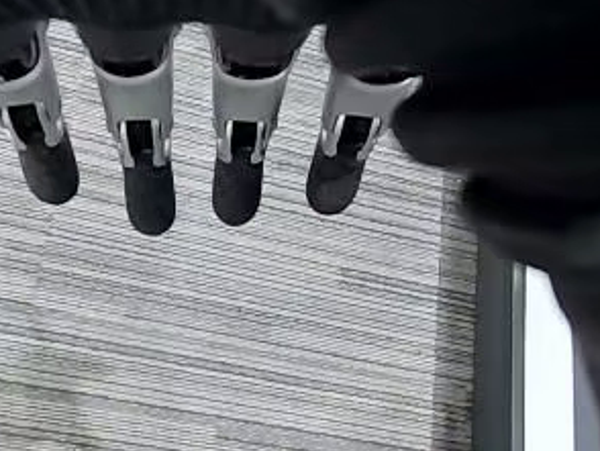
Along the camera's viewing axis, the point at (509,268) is 60.2 centimetres out.
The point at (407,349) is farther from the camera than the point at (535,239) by 53.2 centimetres.
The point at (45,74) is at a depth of 12.1 centimetres.
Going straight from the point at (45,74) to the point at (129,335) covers 42.5 centimetres.
